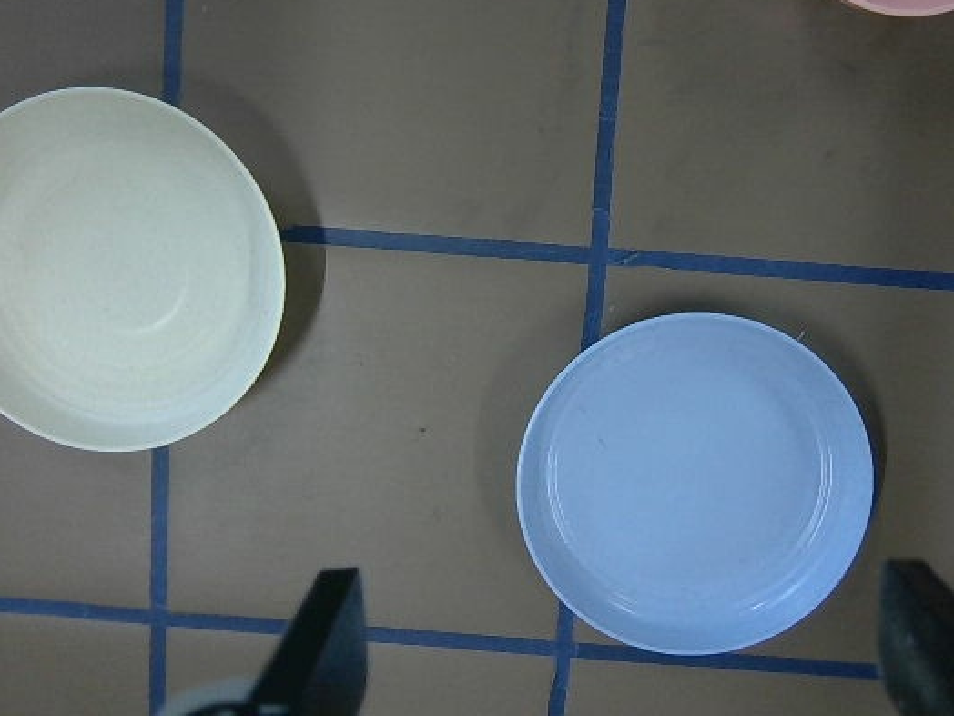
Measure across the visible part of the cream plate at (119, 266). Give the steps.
True size ≈ 19.8 cm
Edge pixels: (126, 92), (126, 450)
Apparent size = 450 − 92 = 358 px
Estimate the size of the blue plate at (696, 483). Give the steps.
True size ≈ 20.2 cm
Edge pixels: (523, 441), (868, 527)
Apparent size = √((868 − 523)² + (527 − 441)²) = 356 px
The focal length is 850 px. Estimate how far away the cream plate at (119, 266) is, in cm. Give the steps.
Distance = focal length × true size / apparent size = 850 × 19.8 / 358 = 47.0 cm
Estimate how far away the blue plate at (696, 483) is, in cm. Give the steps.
Distance = focal length × true size / apparent size = 850 × 20.2 / 356 = 48.2 cm
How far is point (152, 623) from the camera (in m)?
0.512
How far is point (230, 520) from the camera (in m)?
0.503
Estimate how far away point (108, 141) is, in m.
0.464
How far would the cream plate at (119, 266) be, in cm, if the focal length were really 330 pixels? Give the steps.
Distance = focal length × true size / apparent size = 330 × 19.8 / 358 = 18.3 cm
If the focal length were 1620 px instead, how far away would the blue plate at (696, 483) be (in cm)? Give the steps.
Distance = focal length × true size / apparent size = 1620 × 20.2 / 356 = 91.9 cm
